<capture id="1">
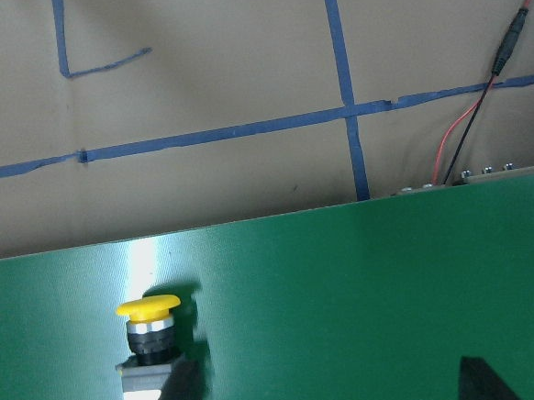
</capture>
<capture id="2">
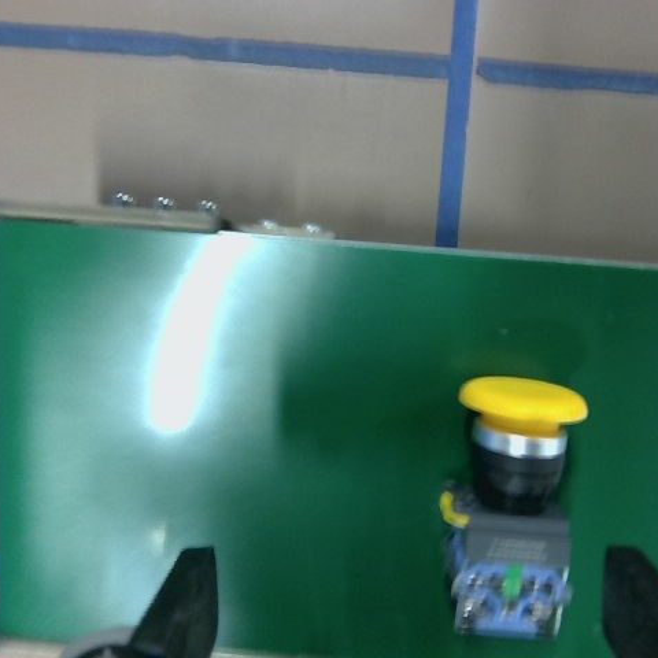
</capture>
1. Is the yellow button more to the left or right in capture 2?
right
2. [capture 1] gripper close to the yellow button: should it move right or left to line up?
left
